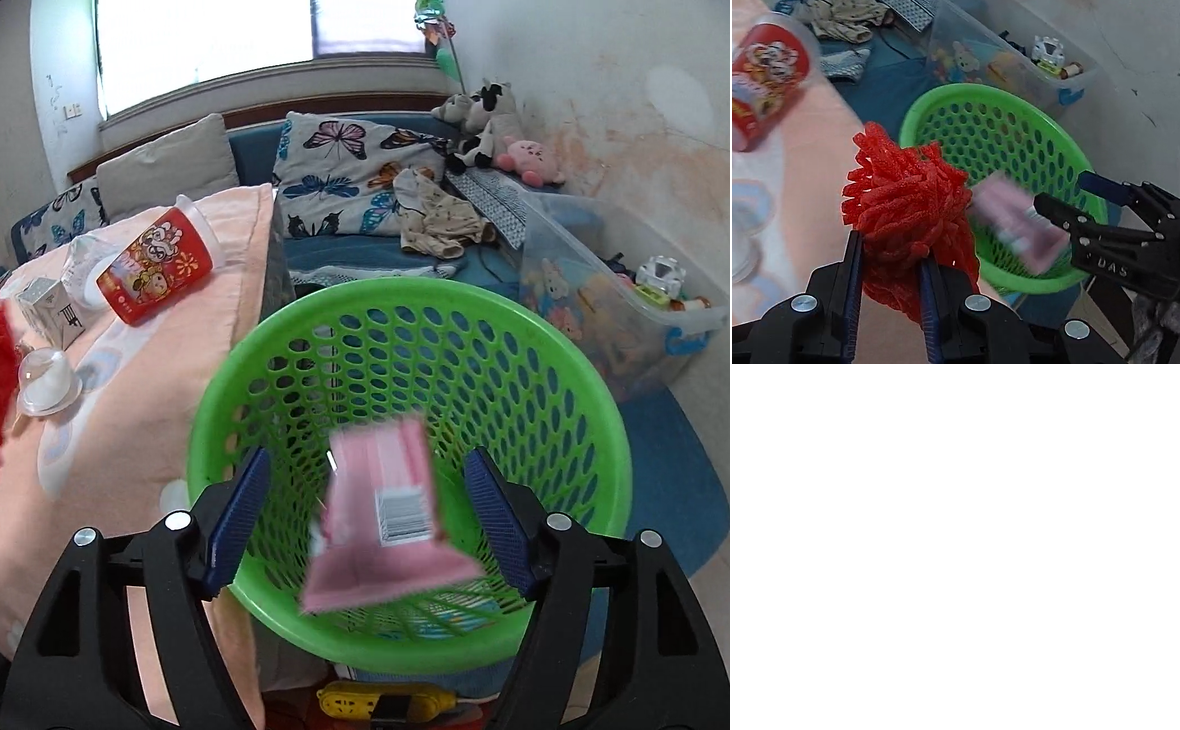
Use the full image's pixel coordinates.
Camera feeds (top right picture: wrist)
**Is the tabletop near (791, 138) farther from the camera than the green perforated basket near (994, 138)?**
No

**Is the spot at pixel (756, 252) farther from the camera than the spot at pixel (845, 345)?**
Yes

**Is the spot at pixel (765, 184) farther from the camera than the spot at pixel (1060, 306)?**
No

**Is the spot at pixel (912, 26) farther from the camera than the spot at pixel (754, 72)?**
Yes

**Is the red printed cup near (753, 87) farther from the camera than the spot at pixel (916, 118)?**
No

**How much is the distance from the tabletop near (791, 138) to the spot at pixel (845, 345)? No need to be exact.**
10 inches

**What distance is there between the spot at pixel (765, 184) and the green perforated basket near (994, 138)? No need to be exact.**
13 inches

